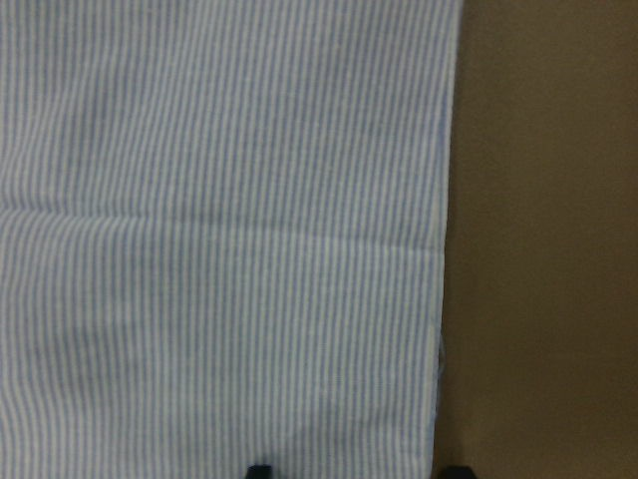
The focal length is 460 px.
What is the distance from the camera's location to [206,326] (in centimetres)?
13.6

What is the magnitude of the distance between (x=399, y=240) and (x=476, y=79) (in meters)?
0.052

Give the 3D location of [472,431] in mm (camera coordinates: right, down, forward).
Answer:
(47, 60, 143)

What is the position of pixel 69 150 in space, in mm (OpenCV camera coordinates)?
(-73, -25, 133)

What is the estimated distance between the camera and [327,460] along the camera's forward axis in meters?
0.141

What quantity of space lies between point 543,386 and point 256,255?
0.318 ft

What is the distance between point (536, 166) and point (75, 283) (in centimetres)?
13.9

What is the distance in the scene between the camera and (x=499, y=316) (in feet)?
0.461

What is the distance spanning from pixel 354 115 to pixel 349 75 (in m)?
0.011

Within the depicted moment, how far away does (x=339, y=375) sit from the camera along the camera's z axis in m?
0.138

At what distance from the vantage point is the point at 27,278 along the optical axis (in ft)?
0.428

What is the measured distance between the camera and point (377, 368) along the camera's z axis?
0.453ft

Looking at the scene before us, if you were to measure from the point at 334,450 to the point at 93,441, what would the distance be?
7.2 centimetres

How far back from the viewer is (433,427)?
0.461ft

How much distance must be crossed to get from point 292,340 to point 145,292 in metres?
0.045

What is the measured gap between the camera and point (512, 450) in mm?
143

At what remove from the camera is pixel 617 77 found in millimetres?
137

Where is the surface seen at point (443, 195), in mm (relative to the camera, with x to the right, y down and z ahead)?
(36, -13, 136)
